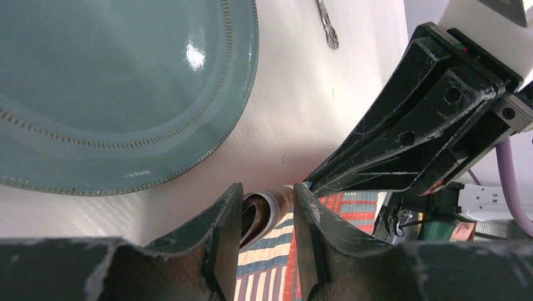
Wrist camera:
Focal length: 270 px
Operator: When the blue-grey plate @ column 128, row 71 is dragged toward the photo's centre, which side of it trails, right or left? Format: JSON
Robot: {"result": "left"}
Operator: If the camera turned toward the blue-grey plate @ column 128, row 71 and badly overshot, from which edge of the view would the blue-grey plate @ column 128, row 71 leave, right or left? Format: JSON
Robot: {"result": "right"}
